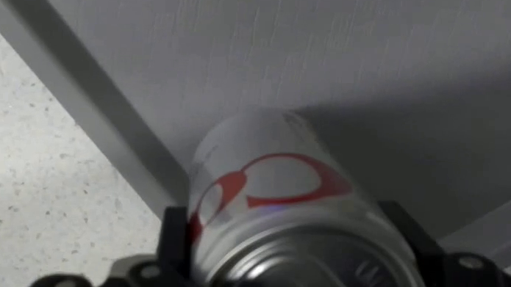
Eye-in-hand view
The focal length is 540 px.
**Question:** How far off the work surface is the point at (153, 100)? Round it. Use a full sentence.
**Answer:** Measured up from the work surface, the point at (153, 100) is at 0 cm.

